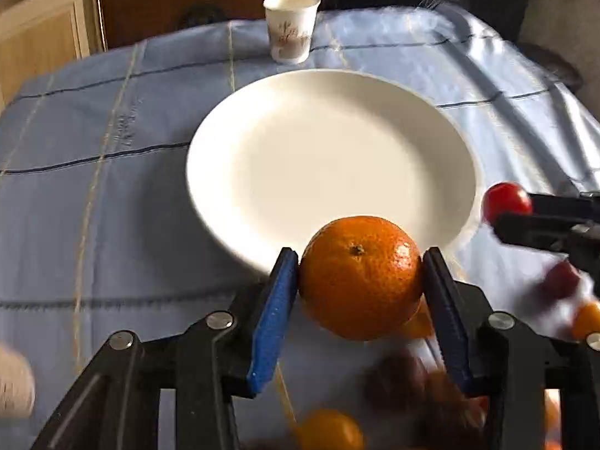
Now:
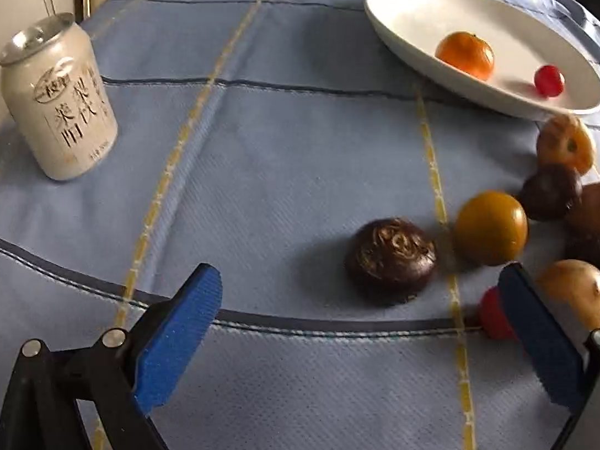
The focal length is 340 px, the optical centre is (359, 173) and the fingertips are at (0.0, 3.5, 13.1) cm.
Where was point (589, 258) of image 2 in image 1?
[434, 438]
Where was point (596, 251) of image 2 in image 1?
[443, 424]
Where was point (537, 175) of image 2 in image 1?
[379, 371]
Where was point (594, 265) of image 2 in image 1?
out of view
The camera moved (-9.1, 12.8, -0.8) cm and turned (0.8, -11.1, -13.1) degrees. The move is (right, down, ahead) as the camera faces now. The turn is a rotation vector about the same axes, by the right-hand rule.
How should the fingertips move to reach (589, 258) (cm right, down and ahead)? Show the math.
Same point in image 1: (434, 438)
Lens distortion: too large to triangulate
Depth by eye ≈ 15.0 cm
Right of the camera ≈ 12.5 cm
Down from the camera ≈ 4.6 cm
From the fingertips = (right, down, depth) − fingertips = (12.5, 4.6, 15.0) − (0.0, 3.5, 13.1) = (12.5, 1.1, 1.9) cm
Between the fingers? no
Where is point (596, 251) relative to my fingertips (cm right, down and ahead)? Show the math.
Same point in image 1: (443, 424)
Lens distortion: too large to triangulate
Depth by eye ≈ 14.8 cm
Right of the camera ≈ 12.9 cm
Down from the camera ≈ 4.2 cm
From the fingertips = (right, down, depth) − fingertips = (12.9, 4.2, 14.8) − (0.0, 3.5, 13.1) = (12.9, 0.7, 1.7) cm
Between the fingers? no
